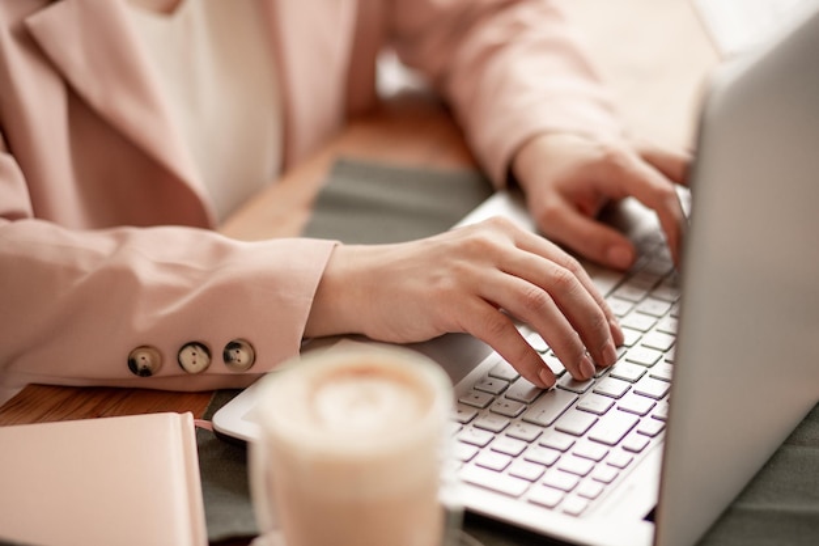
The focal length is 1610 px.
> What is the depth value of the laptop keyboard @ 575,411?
Approximately 909mm
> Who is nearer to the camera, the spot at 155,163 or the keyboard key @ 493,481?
The keyboard key @ 493,481
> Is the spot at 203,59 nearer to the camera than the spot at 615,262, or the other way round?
The spot at 615,262
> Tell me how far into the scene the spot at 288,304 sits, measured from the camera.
Approximately 968mm
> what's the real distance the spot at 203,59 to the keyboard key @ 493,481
Approximately 531mm
